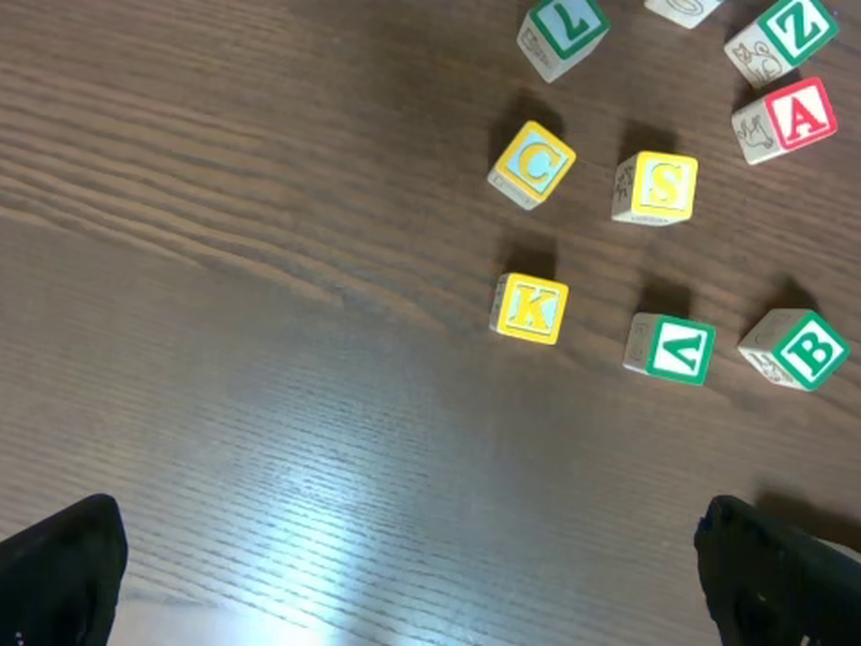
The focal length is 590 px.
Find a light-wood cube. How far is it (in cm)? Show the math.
Pixel: (793, 347)
Opposite edges: (766, 376), (823, 319)
Size in the image = sqrt((823 - 766)^2 + (376 - 319)^2) = 81 px
Actual size ≈ 3.9 cm
Distance from the camera = focal length * actual size / size in the image = 590 * 3.9 / 81 = 28.4 cm
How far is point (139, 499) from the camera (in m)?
0.322
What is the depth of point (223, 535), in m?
0.322
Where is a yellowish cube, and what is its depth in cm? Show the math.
Pixel: (531, 296)
Opposite edges: (496, 300), (562, 316)
Size in the image = sqrt((562 - 496)^2 + (316 - 300)^2) = 68 px
Actual size ≈ 3.3 cm
Distance from the camera = focal length * actual size / size in the image = 590 * 3.3 / 68 = 28.6 cm
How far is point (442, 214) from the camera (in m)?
0.314
